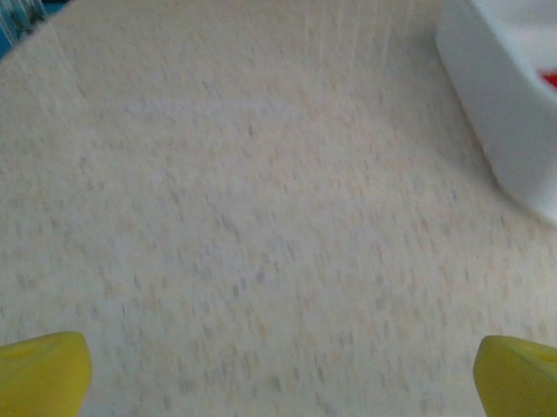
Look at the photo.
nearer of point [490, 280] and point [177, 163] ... point [490, 280]
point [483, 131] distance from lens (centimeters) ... 22.2
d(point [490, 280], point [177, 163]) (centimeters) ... 17.5
